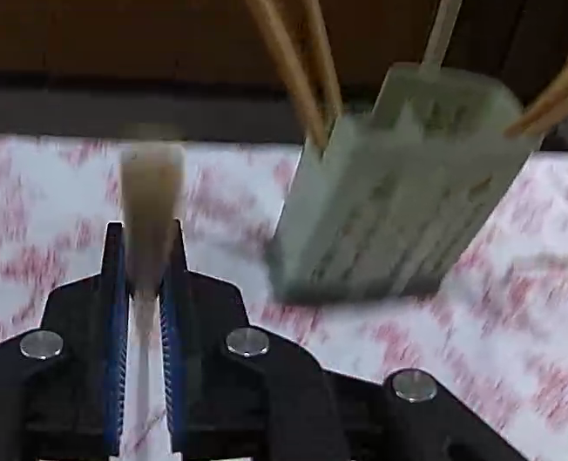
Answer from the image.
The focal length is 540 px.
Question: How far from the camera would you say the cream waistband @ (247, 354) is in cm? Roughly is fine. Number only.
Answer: Cream waistband not found.

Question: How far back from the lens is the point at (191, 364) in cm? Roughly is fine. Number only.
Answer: 8

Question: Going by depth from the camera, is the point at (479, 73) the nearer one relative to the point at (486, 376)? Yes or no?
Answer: No.

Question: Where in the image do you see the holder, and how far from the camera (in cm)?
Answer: (395, 200), 30 cm

